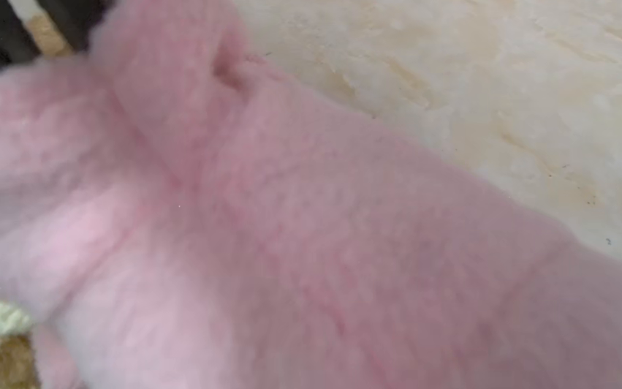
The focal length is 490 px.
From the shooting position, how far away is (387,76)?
0.388 metres

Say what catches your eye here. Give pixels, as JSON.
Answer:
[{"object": "shirt", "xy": [307, 276]}]

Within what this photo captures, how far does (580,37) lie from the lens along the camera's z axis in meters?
0.414

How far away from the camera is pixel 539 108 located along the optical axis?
0.358m

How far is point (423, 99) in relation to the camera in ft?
1.205

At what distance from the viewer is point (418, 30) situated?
42.8 cm

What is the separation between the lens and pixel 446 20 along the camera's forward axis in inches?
17.26
